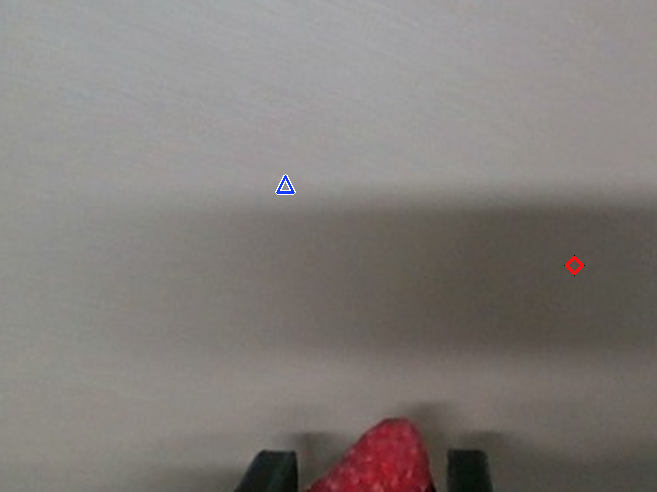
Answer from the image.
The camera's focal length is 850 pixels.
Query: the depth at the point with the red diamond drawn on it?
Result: That's 16 centimeters.
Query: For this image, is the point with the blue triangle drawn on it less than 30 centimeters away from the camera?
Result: yes
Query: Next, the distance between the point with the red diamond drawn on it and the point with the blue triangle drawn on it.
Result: Around 6 centimeters, point to point.
